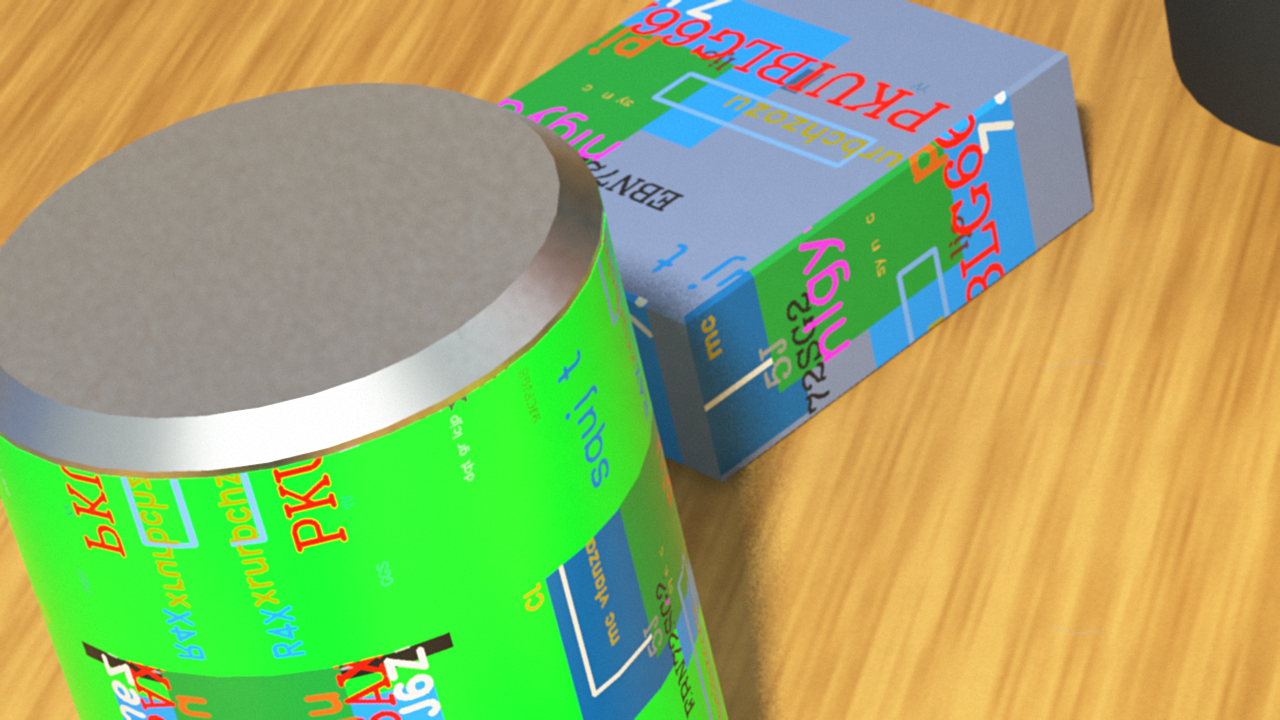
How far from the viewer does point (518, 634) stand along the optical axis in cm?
45.0

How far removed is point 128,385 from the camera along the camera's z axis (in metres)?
0.439

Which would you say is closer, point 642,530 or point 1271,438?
point 642,530

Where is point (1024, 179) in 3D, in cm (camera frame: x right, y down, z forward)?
(5.8, -2.7, 61.8)

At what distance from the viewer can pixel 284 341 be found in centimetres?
44.0

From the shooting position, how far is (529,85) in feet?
2.098

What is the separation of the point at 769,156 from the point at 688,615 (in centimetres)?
14.2

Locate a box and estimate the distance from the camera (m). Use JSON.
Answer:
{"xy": [806, 193], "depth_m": 0.597}

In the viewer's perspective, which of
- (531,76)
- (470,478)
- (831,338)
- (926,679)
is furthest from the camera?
(531,76)

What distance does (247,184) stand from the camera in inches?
18.46

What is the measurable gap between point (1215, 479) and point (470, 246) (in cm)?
15.9

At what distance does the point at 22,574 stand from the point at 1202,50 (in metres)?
0.198

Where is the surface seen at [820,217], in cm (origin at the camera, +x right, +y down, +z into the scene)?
(2.6, -2.0, 59.1)

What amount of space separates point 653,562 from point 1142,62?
0.738ft

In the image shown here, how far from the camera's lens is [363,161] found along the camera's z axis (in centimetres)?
46.8

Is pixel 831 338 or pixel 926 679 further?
pixel 831 338

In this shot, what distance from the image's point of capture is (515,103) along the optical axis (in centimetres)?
63.6

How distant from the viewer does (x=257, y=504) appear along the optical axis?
0.432 m
